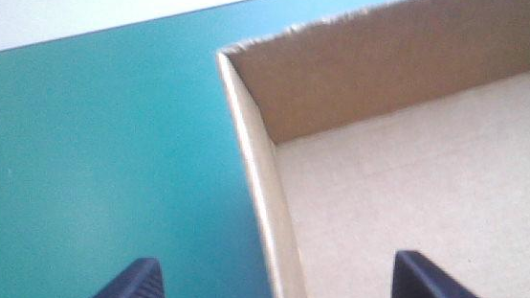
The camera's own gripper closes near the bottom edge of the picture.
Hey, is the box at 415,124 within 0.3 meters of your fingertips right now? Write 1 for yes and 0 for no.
1
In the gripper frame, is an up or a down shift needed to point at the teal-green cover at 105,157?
It's down.
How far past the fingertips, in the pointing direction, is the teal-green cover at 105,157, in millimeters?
Something like 166 millimeters.
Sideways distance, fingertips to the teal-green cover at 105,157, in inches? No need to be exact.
4 inches left.
